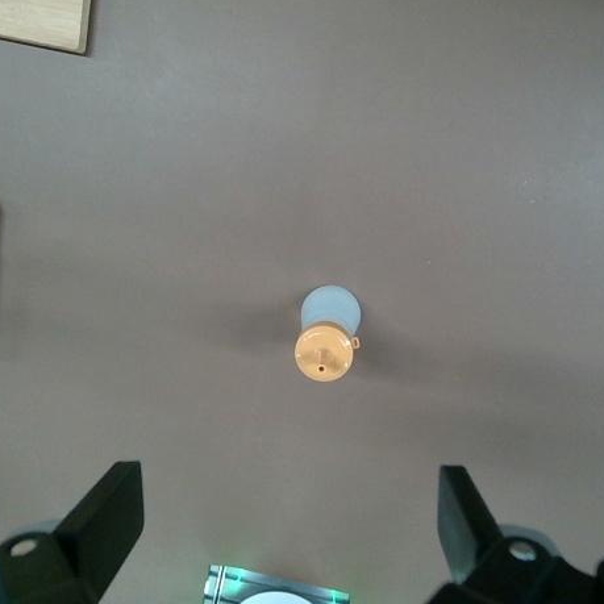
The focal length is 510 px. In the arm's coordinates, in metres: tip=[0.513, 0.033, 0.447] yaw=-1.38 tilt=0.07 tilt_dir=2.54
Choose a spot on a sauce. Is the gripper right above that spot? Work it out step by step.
Sauce: at (328, 332)
Going straight down, the gripper lands at: (335, 278)
Error right in the image ≈ -0.002 m
Error up in the image ≈ -0.026 m
Image right, in the arm's axes = (cos(yaw), sin(yaw)) = (cos(-1.38), sin(-1.38)) = (0.190, -0.982)
Image up, in the arm's axes = (-sin(yaw), cos(yaw)) = (0.982, 0.190)
Move = error right × image right + error up × image up = -0.002 × (0.190, -0.982) + (-0.026) × (0.982, 0.190) = (-0.026, -0.003) m
Target = tip + move = (0.513, 0.033) + (-0.026, -0.003) = (0.487, 0.030) m
Distance to move = √((-0.026)² + (-0.003)²) = 0.026 m
Lined up (within 0.02 m)? 0.026 ≥ 0.02, so no
